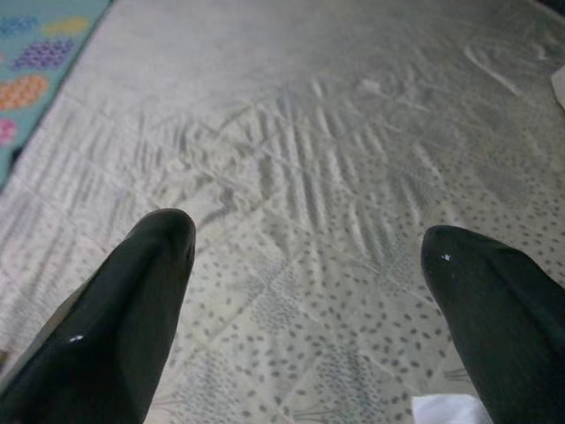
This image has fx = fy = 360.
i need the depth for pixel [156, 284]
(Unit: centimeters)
I'd estimate 7.4 cm.

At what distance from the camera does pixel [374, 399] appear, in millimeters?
That's 359 mm.

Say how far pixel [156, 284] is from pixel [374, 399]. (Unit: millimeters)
roughly 352 mm

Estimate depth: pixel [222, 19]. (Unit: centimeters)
Pixel [222, 19] sits about 100.2 cm away.

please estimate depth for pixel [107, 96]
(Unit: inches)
It's roughly 29.5 in from the lens.

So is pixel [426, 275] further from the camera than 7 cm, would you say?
yes

